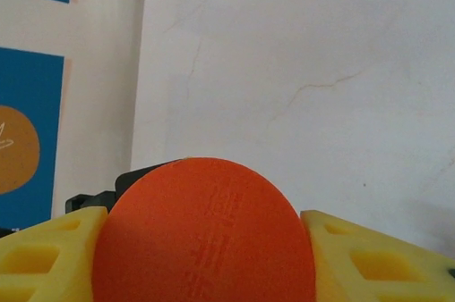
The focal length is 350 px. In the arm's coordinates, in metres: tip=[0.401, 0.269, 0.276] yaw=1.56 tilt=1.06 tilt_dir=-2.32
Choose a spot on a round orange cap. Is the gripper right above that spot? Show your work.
Round orange cap: at (204, 240)
Where the gripper would land: right of the image
Error right in the image ~ 0.016 m, after correcting for the viewing angle (in raw pixels, the point is left of the landing spot)
Error up in the image ~ 0.001 m
Image right, in the arm's axes = (cos(yaw), sin(yaw)) = (cos(1.56), sin(1.56)) = (0.011, 1.000)
Image up, in the arm's axes = (-sin(yaw), cos(yaw)) = (-1.000, 0.011)
Move = error right * image right + error up * image up = 0.016 * (0.011, 1.000) + 0.001 * (-1.000, 0.011) = (-0.001, 0.016) m
New position = tip + move = (0.401, 0.269) + (-0.001, 0.016) = (0.400, 0.285) m
Length of the move = sqrt((-0.001)**2 + 0.016**2) = 0.016 m
Lined up (within 0.02 m)? 0.016 < 0.02, so yes
